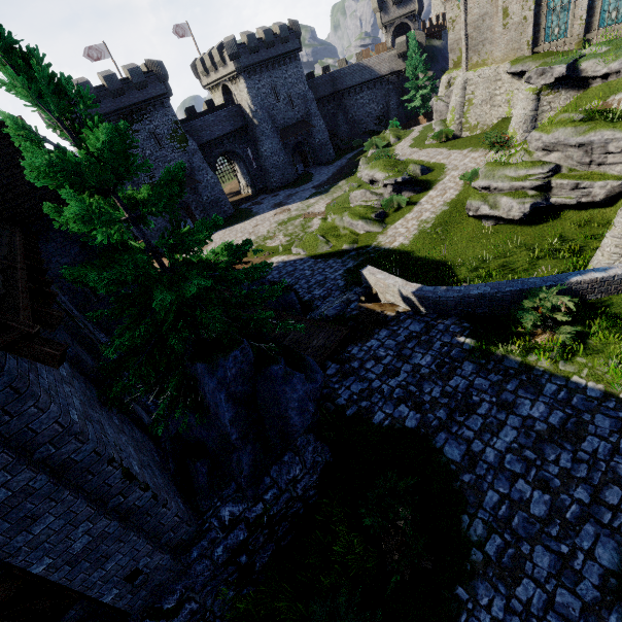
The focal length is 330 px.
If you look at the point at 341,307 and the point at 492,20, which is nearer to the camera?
the point at 341,307

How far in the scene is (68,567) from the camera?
4.92 m

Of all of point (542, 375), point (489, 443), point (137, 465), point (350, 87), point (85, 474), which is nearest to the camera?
point (85, 474)

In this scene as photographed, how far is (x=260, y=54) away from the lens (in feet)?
134

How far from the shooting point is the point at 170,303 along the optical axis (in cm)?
682

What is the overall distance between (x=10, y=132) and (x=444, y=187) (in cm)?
2171

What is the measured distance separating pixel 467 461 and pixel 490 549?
5.02ft

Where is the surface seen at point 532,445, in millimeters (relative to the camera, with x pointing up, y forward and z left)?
(-2784, 6789, -4613)

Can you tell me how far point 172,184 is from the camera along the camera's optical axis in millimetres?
6857

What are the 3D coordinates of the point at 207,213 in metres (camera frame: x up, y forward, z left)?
(12.50, 42.35, 13.21)

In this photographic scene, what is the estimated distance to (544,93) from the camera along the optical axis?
20452mm

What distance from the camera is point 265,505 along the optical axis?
711 cm

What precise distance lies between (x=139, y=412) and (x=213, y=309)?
3881 millimetres

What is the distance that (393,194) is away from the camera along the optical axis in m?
21.7

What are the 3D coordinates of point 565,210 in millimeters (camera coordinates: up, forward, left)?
(4778, 15459, -12113)

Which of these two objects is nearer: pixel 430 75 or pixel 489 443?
pixel 489 443

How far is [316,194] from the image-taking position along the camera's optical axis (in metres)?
37.7

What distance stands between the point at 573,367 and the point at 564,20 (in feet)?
88.6

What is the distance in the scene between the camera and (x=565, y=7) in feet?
69.3

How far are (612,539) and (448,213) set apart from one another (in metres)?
16.9

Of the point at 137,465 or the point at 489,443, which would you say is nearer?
the point at 137,465

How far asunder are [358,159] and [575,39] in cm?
2531

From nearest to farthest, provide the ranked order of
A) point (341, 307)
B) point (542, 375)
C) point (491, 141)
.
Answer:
1. point (542, 375)
2. point (341, 307)
3. point (491, 141)
